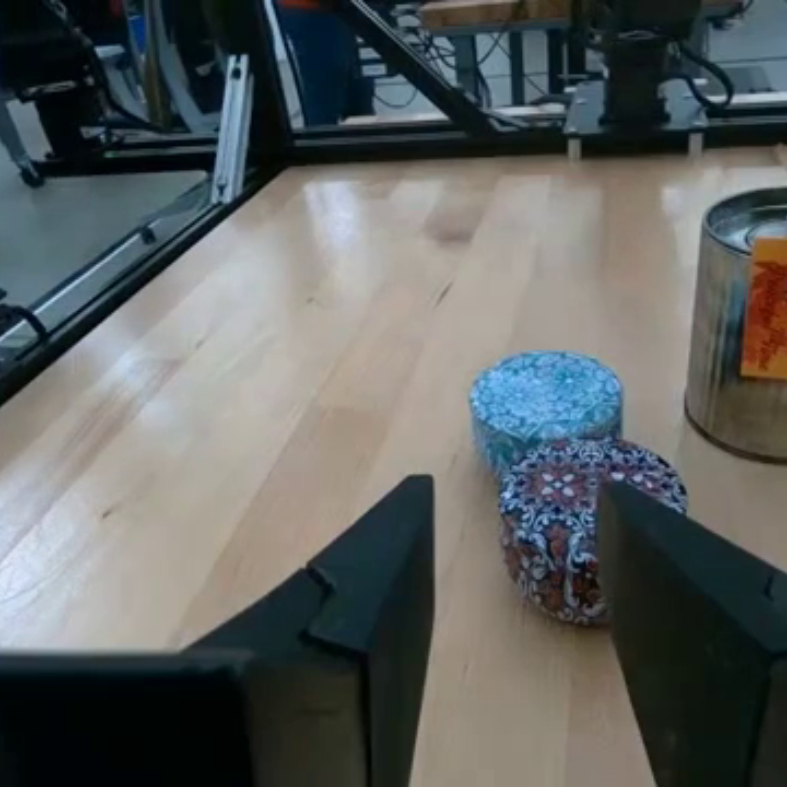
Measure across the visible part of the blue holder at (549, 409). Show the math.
Physical span ≈ 6.1 cm
Edge pixels: (473, 429), (617, 378)
Span in pixels = √((617 − 473)² + (429 − 378)²) = 153 px
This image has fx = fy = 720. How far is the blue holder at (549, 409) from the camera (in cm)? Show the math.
Depth = focal length × physical span ÷ span in pixels = 720 × 6.1 ÷ 153 = 28.7 cm
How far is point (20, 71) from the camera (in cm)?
73.2
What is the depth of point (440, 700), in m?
0.221
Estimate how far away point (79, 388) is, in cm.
40.6
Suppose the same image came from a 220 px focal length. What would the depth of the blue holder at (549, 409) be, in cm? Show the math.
Depth = focal length × physical span ÷ span in pixels = 220 × 6.1 ÷ 153 = 8.8 cm
